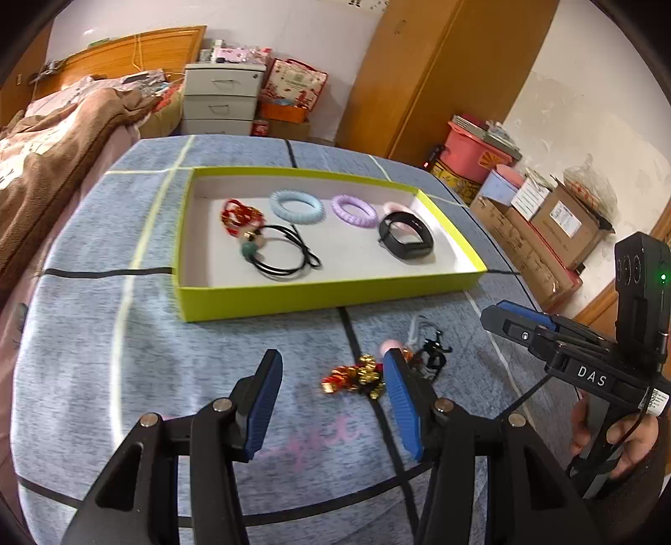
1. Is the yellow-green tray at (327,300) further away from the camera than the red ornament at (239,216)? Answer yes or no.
no
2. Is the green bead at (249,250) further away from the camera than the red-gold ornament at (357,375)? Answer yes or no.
yes
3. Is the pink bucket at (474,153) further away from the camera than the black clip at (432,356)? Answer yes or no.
yes
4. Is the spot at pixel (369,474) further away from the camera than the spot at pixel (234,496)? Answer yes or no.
yes
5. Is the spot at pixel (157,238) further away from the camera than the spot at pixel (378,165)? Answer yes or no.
no
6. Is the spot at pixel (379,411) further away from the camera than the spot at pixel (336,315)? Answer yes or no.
no
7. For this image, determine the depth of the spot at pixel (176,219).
196 mm
